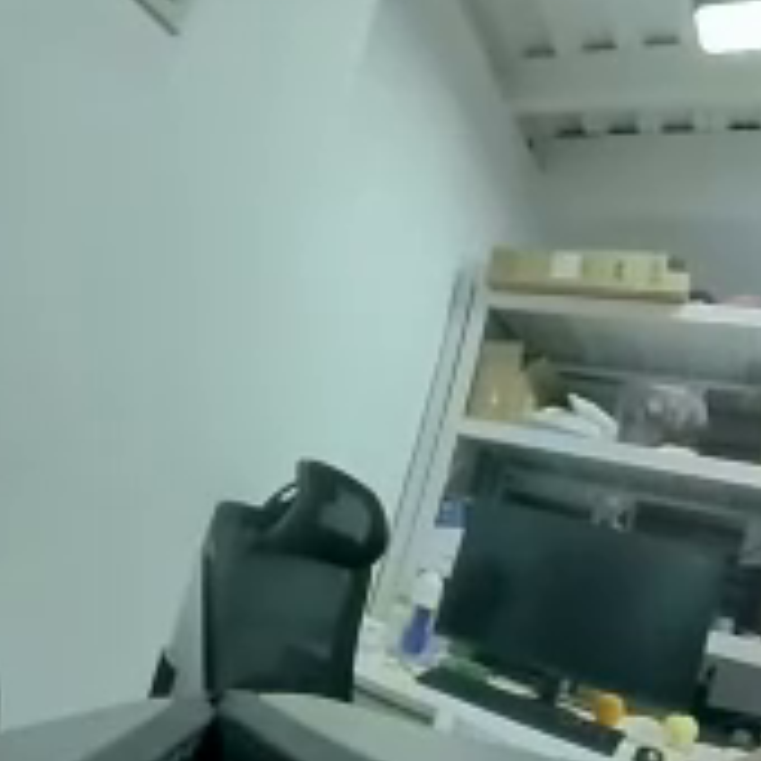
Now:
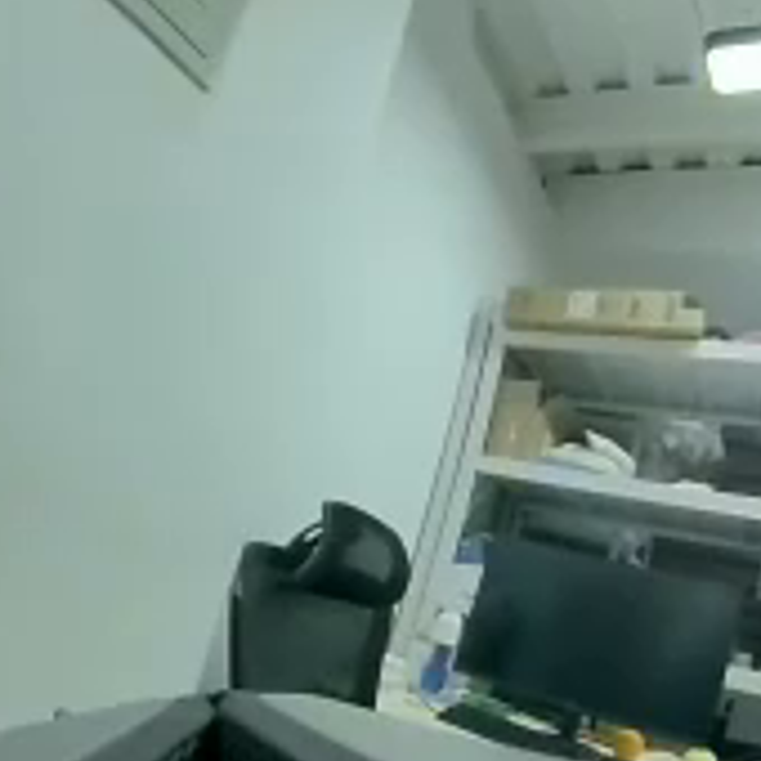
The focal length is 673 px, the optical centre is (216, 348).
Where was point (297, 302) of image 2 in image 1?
[271, 254]
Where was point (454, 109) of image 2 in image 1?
[438, 67]
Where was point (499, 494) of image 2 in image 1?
[481, 457]
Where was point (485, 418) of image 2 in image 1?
[467, 380]
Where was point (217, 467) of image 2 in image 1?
[188, 427]
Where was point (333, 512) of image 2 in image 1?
[310, 471]
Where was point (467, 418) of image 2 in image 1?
[449, 380]
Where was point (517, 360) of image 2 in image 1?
[500, 321]
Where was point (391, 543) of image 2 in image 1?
[369, 504]
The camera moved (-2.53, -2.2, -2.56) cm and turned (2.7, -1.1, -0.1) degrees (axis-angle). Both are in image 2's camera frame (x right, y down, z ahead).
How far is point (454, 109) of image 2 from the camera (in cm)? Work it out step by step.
In image 1: (438, 67)
Lens distortion: too large to triangulate
Depth by eye ≈ 196.0 cm
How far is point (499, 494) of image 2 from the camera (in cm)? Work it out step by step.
In image 1: (481, 457)
Lens distortion: too large to triangulate
Depth by eye ≈ 217.9 cm
